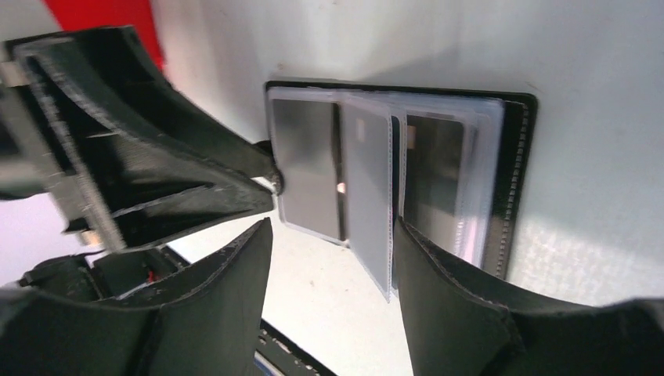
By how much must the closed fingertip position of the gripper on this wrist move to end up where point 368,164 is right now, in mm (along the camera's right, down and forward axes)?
(18, -29, 22)

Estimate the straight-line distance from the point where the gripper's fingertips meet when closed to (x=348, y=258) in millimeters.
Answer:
86

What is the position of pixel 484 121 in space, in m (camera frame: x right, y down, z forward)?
(0.060, -0.027, 0.136)

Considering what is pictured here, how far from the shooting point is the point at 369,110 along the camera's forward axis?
0.161m

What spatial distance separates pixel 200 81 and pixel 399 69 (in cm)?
18.2

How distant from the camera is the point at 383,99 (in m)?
0.162

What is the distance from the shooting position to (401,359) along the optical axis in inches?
9.09

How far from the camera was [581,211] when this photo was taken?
0.430ft

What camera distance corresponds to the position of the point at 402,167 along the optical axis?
157 millimetres

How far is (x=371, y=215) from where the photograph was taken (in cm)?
17.9

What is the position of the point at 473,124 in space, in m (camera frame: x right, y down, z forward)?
(0.056, -0.026, 0.137)

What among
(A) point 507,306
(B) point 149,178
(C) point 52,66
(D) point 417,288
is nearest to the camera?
(A) point 507,306

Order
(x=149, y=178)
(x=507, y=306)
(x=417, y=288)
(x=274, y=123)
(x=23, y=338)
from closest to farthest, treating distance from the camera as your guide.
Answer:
(x=23, y=338) → (x=507, y=306) → (x=417, y=288) → (x=149, y=178) → (x=274, y=123)

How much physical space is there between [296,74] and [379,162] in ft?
0.271

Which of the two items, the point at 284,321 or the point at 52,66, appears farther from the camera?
the point at 284,321

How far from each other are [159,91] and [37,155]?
0.070 metres

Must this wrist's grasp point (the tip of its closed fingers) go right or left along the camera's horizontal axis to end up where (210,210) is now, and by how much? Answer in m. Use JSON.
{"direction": "left", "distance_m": 0.068}

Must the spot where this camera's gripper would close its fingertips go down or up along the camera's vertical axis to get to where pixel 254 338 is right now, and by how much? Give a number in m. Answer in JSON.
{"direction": "down", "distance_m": 0.035}

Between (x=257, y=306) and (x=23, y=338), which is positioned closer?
(x=23, y=338)

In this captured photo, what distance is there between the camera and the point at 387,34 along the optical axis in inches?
6.21

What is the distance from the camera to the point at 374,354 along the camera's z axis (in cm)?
24.5

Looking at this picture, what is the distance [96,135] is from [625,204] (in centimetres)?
21.7

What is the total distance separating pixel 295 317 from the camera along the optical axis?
0.301m

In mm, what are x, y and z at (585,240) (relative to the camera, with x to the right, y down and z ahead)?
(100, 21, 134)

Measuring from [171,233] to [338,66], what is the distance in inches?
5.00

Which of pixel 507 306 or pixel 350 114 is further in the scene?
pixel 350 114

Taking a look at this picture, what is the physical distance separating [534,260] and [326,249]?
0.432ft
